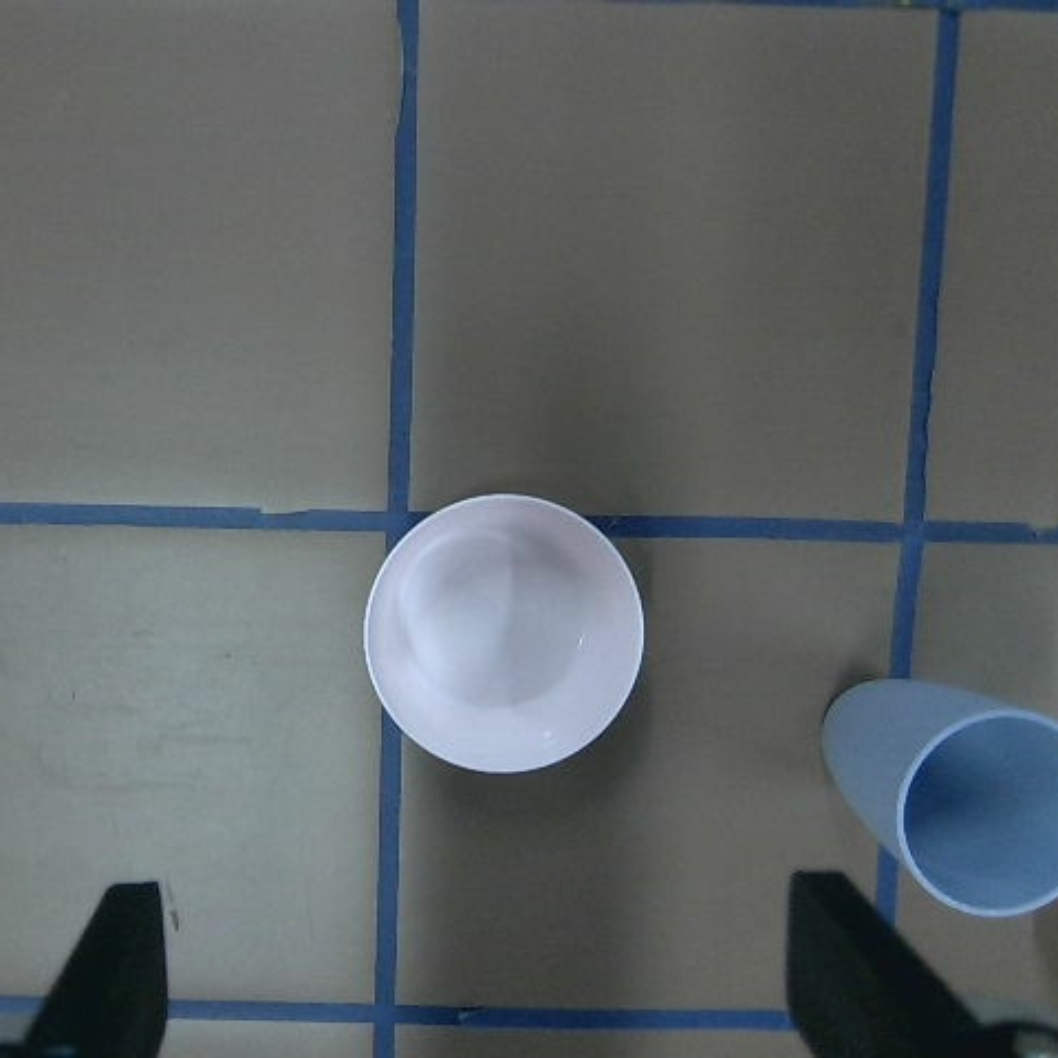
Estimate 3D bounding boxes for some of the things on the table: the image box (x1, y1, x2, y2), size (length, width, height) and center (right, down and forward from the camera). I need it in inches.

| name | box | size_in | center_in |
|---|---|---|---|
| white bowl | [364, 494, 644, 774] | [4.6, 4.6, 1.6] | [-0.6, 1.7, 18.4] |

